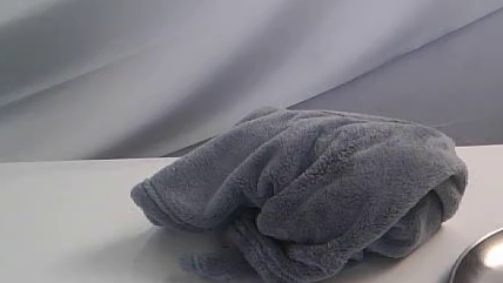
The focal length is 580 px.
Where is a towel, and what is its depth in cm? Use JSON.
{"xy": [313, 190], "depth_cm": 41.7}
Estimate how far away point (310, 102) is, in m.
1.122
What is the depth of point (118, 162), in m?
0.698
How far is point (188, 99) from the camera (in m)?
1.121
